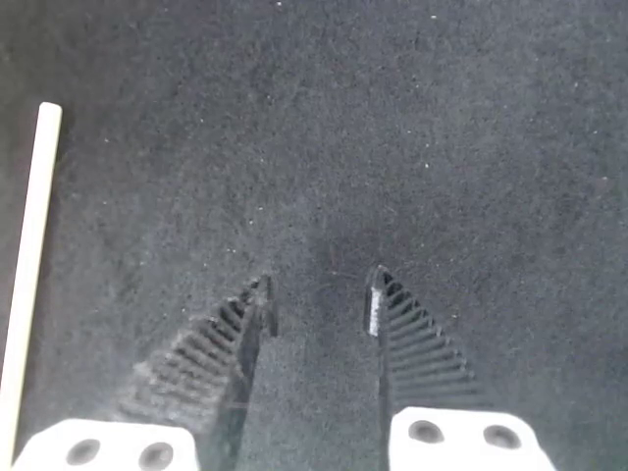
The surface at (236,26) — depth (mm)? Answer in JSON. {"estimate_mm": 135}
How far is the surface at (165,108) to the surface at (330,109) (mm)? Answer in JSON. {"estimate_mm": 51}
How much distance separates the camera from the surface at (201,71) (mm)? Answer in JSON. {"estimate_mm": 137}
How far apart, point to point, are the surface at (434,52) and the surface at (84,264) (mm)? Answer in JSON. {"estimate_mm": 127}
